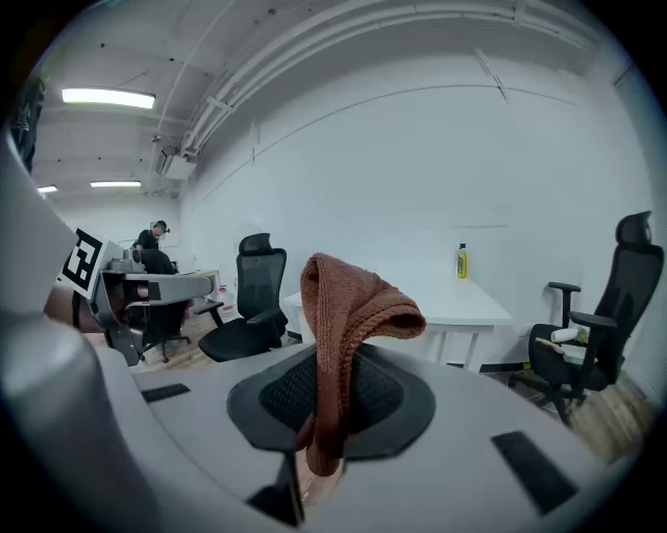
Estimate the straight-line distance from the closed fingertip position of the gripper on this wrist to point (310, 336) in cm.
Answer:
74.4

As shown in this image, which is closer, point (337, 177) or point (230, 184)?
point (337, 177)

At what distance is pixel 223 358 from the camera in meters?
0.739

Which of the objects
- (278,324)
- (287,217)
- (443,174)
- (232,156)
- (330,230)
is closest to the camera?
(443,174)

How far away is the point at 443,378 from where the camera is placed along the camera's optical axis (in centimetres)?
5.1

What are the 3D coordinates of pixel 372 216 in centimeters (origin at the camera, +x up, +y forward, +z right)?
(36.5, 108.5, 26.7)

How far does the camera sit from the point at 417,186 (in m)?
0.902

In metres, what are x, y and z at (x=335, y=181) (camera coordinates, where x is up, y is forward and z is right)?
(0.684, 1.173, -0.003)

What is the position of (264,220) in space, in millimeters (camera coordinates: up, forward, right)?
(525, 1647, -802)

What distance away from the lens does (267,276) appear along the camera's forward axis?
1.184m

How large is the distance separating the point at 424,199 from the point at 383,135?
56.9cm

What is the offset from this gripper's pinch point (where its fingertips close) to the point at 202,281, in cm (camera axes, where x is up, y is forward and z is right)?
(3.4, 5.8, -16.1)

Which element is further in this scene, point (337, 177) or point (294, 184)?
point (294, 184)

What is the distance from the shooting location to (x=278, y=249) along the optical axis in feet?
3.891

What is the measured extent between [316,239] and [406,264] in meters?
0.767

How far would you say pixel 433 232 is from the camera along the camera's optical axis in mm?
911

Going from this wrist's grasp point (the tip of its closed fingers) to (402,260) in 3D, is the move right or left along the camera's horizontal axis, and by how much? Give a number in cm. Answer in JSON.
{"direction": "right", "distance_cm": 47.2}

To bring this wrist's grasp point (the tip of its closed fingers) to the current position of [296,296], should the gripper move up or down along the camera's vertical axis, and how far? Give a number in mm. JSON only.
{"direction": "down", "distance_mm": 102}

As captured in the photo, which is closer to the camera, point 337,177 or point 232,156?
point 337,177

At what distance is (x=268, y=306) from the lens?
3.785 ft

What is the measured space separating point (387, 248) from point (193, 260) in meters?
3.267

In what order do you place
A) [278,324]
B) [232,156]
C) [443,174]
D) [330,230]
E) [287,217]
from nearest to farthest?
[443,174] → [278,324] → [330,230] → [287,217] → [232,156]

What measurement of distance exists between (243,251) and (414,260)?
134.3 cm

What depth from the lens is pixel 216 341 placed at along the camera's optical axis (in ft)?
2.846

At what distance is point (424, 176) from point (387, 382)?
3.841 feet

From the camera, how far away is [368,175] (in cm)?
104.0

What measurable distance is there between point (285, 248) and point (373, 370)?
5.241 feet
